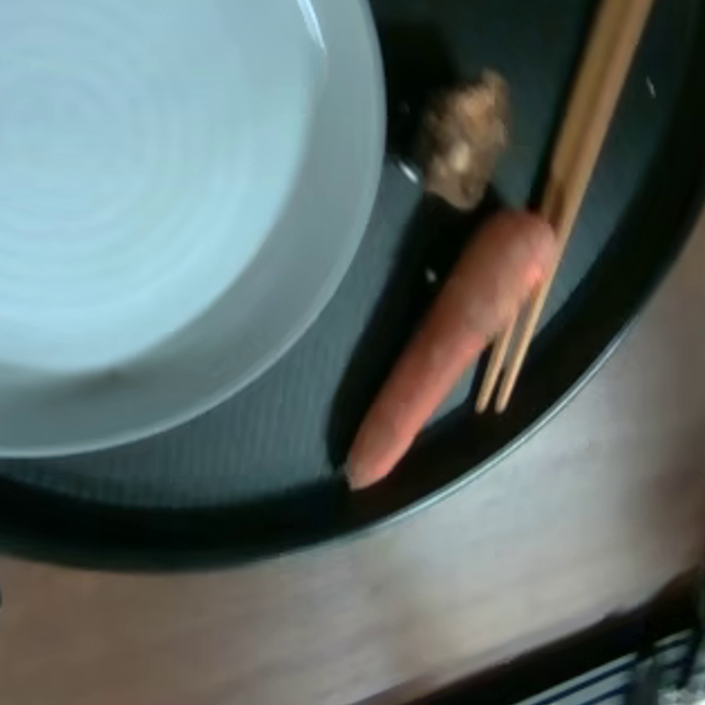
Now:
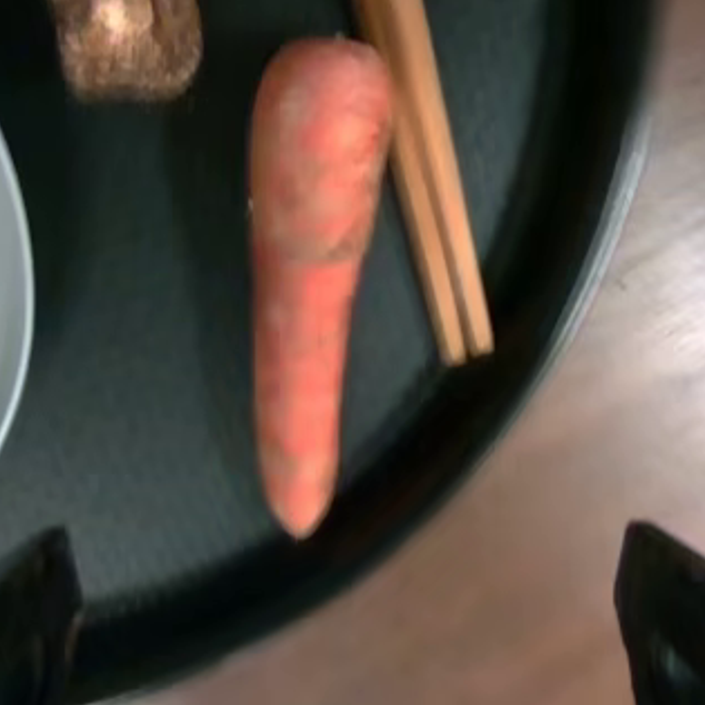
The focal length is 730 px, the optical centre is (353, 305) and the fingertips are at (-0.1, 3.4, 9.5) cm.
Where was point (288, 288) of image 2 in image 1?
[457, 343]
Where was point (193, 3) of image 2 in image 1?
[491, 169]
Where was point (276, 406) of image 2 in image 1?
[403, 405]
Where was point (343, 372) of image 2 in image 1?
[442, 398]
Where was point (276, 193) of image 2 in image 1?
[483, 290]
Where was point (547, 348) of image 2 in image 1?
[531, 426]
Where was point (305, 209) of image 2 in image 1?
[495, 306]
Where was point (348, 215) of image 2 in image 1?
[509, 318]
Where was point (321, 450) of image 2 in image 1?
[409, 440]
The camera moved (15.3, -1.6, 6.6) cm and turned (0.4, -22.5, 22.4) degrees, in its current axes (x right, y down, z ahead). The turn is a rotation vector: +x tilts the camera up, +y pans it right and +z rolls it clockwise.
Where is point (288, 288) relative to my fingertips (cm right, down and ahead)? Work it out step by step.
Same point in image 1: (457, 343)
Lens distortion: small
With the camera's turn undone = (457, 343) rotated by (-0.4, 22.5, -22.4) degrees = (786, 244)
Disparity in x = 786 - 288 = 498 px
Pixels from centre = 786 - 353 = 433 px
Depth = (focal length * move right - pixels from centre * move ahead) / disparity = (730 * 15.3 - 433 * 6.6) / 498 = (11169 - 2857.8) / 498 = 8311.2 / 498 = 16.7 cm
Right of the camera = (x - centre x) * depth / focal length = (288 - 353) * 16.7 / 730 = -1.5 cm
Down from the camera = (y - centre y) * depth / focal length = (288 - 305) * 16.7 / 730 = -0.4 cm
From the fingertips = (right, down, depth) - fingertips = (-1.5, -0.4, 16.7) - (-0.1, 3.4, 9.5) = (-1.4, -3.8, 7.2) cm
Would closing now pinch that exact spot? no
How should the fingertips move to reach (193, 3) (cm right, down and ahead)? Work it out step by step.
Same point in image 1: (491, 169)
Lens distortion: small
With the camera's turn undone = (491, 169) rotated by (-0.4, 22.5, -22.4) degrees = (744, 44)
Disparity in x = 744 - 193 = 551 px
Pixels from centre = 744 - 353 = 391 px
Depth = (focal length * move right - pixels from centre * move ahead) / disparity = (730 * 15.3 - 391 * 6.6) / 551 = (11169 - 2580.6) / 551 = 8588.4 / 551 = 15.6 cm
Right of the camera = (x - centre x) * depth / focal length = (193 - 353) * 15.6 / 730 = -3.4 cm
Down from the camera = (y - centre y) * depth / focal length = (3 - 305) * 15.6 / 730 = -6.5 cm
From the fingertips = (right, down, depth) - fingertips = (-3.4, -6.5, 15.6) - (-0.1, 3.4, 9.5) = (-3.3, -9.9, 6.1) cm
Would closing now pinch that exact spot? no
